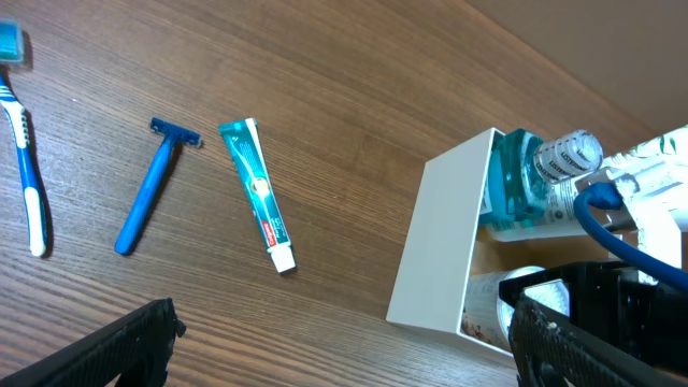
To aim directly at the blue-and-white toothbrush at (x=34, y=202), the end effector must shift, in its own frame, down.
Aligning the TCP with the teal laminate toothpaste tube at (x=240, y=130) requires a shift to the left.
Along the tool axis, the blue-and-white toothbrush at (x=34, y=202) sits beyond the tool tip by 14.6 centimeters.
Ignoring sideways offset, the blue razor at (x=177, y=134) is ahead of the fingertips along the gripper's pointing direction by 21.4 centimeters.
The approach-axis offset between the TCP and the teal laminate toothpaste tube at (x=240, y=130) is 24.0 centimeters.
